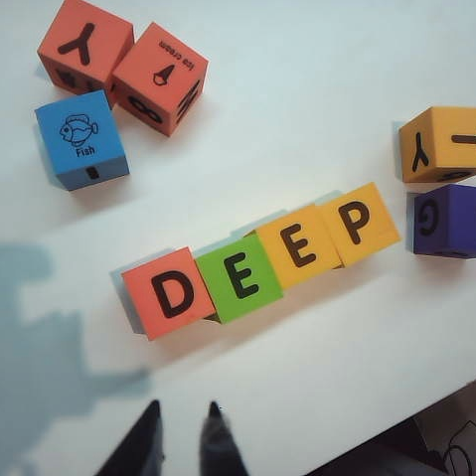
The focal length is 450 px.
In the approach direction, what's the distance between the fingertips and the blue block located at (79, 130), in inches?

About 9.7 inches, forward only.

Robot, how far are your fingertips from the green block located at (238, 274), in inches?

It measures 8.9 inches.

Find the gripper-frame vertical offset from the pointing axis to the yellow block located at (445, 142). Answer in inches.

Go 1.1 inches down.

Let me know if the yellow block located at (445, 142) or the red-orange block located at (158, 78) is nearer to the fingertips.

Pretty sure it's the red-orange block.

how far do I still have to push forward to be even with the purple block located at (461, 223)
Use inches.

I'd say 9.8 inches.

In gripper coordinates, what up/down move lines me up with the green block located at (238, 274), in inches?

Move 3.9 inches down.

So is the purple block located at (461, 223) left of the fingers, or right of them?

Right, as far as I can tell.

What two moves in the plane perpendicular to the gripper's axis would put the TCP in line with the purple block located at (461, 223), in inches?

Shift 7.4 inches right and 3.2 inches down.

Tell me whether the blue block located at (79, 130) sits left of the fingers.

yes

